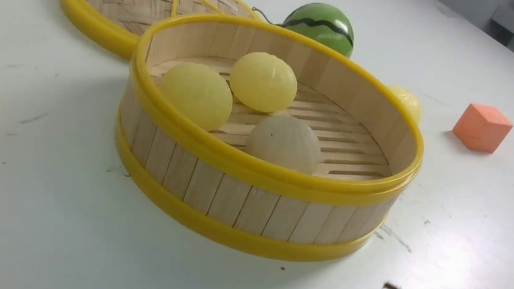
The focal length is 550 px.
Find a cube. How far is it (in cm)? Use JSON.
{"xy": [483, 127], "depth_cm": 56.1}
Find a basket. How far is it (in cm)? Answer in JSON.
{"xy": [285, 215], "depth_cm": 34.1}
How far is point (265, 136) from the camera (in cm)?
36.7
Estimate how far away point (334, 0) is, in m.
0.88
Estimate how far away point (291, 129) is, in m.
0.37
